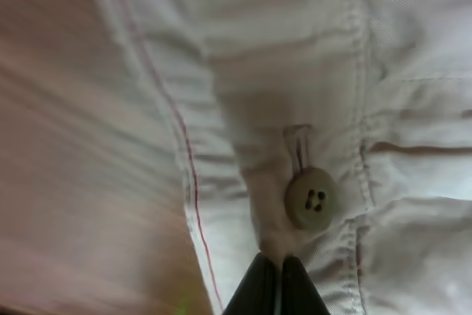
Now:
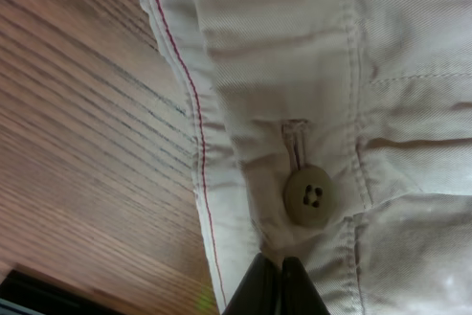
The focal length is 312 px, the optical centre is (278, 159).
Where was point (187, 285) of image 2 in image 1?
[155, 311]
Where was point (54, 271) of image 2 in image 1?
[11, 302]
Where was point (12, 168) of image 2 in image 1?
out of view
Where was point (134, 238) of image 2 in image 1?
[96, 268]
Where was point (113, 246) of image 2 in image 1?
[74, 276]
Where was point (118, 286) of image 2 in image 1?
[82, 314]
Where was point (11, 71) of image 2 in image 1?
out of view
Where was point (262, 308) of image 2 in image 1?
on the gripper
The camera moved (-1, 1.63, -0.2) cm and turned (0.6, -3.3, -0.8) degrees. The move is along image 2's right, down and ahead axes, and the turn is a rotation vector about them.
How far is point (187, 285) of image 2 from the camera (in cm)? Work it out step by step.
Same point in image 1: (155, 311)
Lens distortion: small
Without the rotation = (155, 311) rotated by (-0.6, 3.3, 0.8) degrees = (173, 310)
Parallax in y = 310 - 285 = 25 px
Pixels from centre = 310 - 159 = 151 px
Depth = (focal length × move down - pixels from centre × move ahead) / parallax = (312 × 1.63 - 151 × (-0.2)) / 25 = (508.56 - (-30.2)) / 25 = 538.76 / 25 = 21.6 cm
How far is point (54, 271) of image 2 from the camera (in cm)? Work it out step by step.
Same point in image 1: (11, 302)
Lens distortion: small
Without the rotation = (11, 302) rotated by (-0.6, 3.3, 0.8) degrees = (38, 296)
Parallax in y = 296 - 271 = 25 px
Pixels from centre = 296 - 159 = 137 px
Depth = (focal length × move down - pixels from centre × move ahead) / parallax = (312 × 1.63 - 137 × (-0.2)) / 25 = (508.56 - (-27.4)) / 25 = 535.96 / 25 = 21.4 cm
